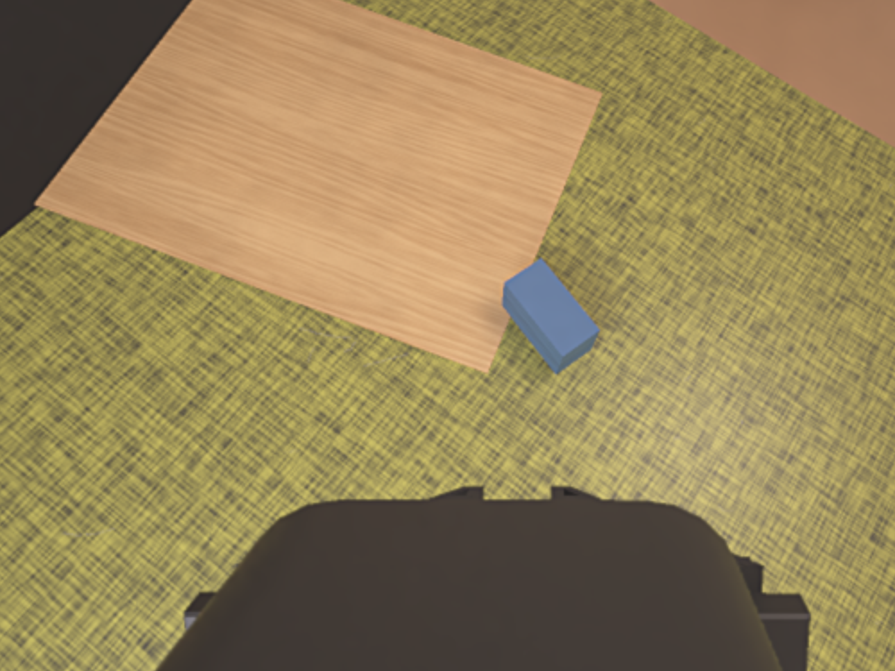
* **pixel column 369, row 40 left or right of hand:** Left
* **pixel column 720, row 491 left/right of gripper:** Right
* **the block located at column 548, row 315 distance from fingertips:** 220 millimeters
* **fingertip plane to pixel column 720, row 491:** 211 millimeters
